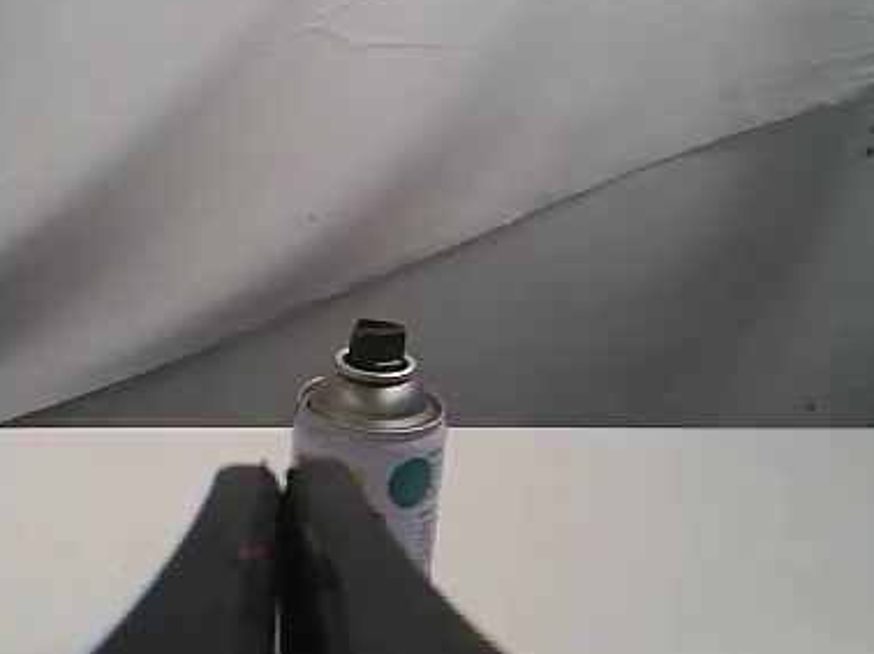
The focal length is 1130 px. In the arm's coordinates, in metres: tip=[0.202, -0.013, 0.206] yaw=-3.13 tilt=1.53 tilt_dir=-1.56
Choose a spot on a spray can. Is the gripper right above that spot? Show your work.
Spray can: at (380, 456)
Spot straight below the gripper: below the image
Gap right in the image ≈ 0.050 m
Gap up in the image ≈ 0.263 m
Image right, in the arm's axes = (cos(yaw), sin(yaw)) = (cos(-3.13), sin(-3.13)) = (-1.000, -0.012)
Image up, in the arm's axes = (-sin(yaw), cos(yaw)) = (0.012, -1.000)
Move = gap right · image right + gap up · image up = 0.050 · (-1.000, -0.012) + 0.263 · (0.012, -1.000) = (-0.047, -0.264) m
New position = tip + move = (0.202, -0.013) + (-0.047, -0.264) = (0.155, -0.277) m
Distance to move = √((-0.047)² + (-0.264)²) = 0.268 m
Lined up (within 0.02 m)? 0.268 ≥ 0.02, so no
